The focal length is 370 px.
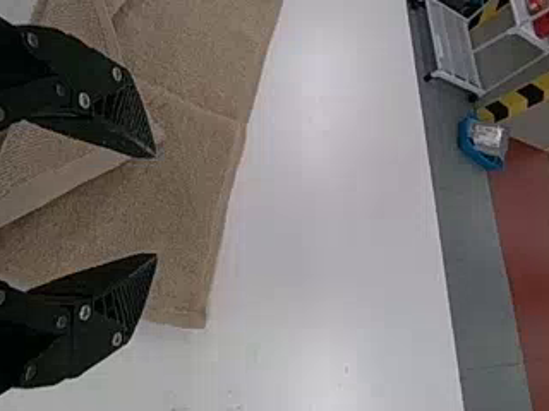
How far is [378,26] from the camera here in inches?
20.74

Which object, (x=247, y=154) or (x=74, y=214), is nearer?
(x=74, y=214)

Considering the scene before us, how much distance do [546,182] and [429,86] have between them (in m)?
1.139

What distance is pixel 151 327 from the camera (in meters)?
0.280

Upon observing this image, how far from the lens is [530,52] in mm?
1898

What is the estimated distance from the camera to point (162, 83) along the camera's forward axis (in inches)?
13.04

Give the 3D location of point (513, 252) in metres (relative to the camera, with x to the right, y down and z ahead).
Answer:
(1.304, 0.257, 1.971)

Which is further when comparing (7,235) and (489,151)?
(489,151)

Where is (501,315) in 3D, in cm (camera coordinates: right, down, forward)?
(110.9, 54.0, 176.8)

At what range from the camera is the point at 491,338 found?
5.524 feet

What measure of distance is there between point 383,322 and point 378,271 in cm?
5.3

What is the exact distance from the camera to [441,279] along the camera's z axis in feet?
1.445

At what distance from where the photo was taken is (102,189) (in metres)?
0.284

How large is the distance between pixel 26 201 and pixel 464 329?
1779 millimetres

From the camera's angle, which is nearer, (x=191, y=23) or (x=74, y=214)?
(x=74, y=214)

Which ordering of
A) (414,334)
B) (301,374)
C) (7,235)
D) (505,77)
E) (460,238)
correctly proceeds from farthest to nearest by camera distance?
(505,77), (460,238), (414,334), (301,374), (7,235)

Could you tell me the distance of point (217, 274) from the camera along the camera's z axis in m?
0.314

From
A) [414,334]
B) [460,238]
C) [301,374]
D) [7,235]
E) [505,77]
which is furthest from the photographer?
[505,77]

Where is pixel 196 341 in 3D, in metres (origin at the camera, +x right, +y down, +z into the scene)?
(-0.060, 0.106, 0.291)

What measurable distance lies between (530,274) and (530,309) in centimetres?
19.7

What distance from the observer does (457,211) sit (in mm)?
1830

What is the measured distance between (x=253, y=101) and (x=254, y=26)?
91 millimetres

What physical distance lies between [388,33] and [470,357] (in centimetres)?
155.6
